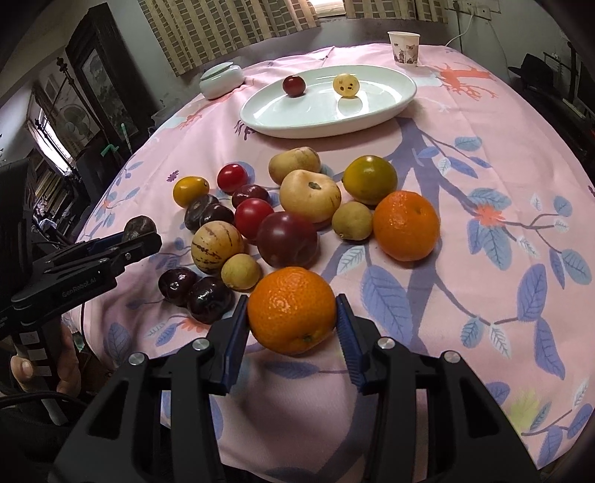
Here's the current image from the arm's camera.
- what is distance of the plate @ (319, 113) to the camera
(Unit: centimeters)
- roughly 27.6 centimetres
- Determine the physical width of the mandarin @ (292, 309). (Unit: centimeters)
- roughly 4.2 centimetres
- Distance of the mandarin @ (292, 309) relative to the plate @ (319, 113), in centimeters?
- roughly 27.6 centimetres
